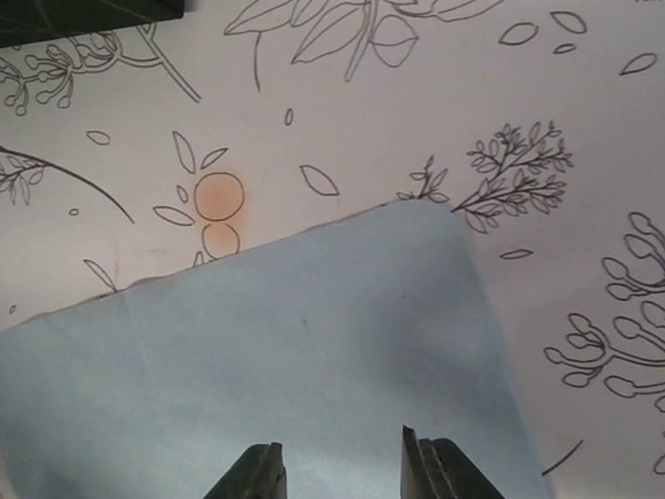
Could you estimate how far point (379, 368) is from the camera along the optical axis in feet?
0.393

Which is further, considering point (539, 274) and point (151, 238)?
point (151, 238)

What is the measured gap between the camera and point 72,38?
13.9 centimetres

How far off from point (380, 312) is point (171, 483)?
71 millimetres

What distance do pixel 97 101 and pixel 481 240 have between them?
9.5 cm

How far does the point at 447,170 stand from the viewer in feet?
0.367

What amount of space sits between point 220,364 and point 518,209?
74 mm

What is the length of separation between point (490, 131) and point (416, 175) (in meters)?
0.016

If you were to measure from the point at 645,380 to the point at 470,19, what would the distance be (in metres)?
0.074

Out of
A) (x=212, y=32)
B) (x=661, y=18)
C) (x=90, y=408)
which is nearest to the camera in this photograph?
(x=661, y=18)

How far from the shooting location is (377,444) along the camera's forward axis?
0.121 m

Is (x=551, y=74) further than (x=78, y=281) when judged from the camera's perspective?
No

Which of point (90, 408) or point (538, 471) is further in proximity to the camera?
point (90, 408)

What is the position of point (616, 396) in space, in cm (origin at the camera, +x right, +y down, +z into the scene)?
(5.3, 2.7, 10.5)

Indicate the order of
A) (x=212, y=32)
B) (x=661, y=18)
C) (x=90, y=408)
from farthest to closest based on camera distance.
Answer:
(x=90, y=408), (x=212, y=32), (x=661, y=18)

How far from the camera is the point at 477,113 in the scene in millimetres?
109

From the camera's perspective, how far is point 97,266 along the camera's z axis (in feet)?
0.468

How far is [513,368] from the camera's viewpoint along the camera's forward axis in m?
0.111

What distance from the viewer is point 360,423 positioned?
0.122 meters

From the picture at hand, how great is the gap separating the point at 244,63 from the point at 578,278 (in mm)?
81

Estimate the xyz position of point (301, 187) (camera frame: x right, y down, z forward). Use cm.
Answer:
(-0.6, -1.3, 12.3)

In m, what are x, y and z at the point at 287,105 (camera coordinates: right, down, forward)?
(-0.010, -0.030, 0.122)

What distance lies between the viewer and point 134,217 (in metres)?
0.138
